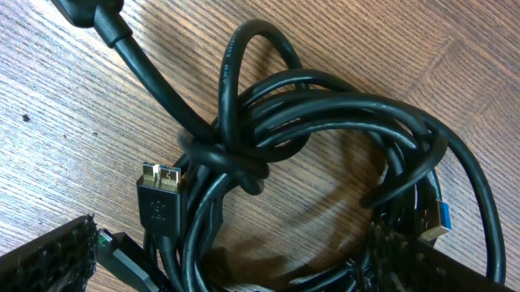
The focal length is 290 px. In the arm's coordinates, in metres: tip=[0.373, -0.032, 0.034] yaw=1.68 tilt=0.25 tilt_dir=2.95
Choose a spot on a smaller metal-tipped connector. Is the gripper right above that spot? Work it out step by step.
Smaller metal-tipped connector: pixel (436, 221)
Going straight down, the gripper lands at: (230, 203)
Offset right in the picture ≈ 0.079 m
Offset up in the picture ≈ -0.003 m
Picture right, in the arm's axes = (cos(yaw), sin(yaw)) = (cos(1.68), sin(1.68)) = (-0.109, 0.994)
Picture up, in the arm's axes = (-sin(yaw), cos(yaw)) = (-0.994, -0.109)
Move = offset right × picture right + offset up × picture up = 0.079 × (-0.109, 0.994) + (-0.003) × (-0.994, -0.109) = (-0.006, 0.079) m
New position = tip + move = (0.373, -0.032) + (-0.006, 0.079) = (0.367, 0.047) m
Distance to move = √((-0.006)² + 0.079²) = 0.079 m
Lined up (within 0.02 m)? 0.079 ≥ 0.02, so no
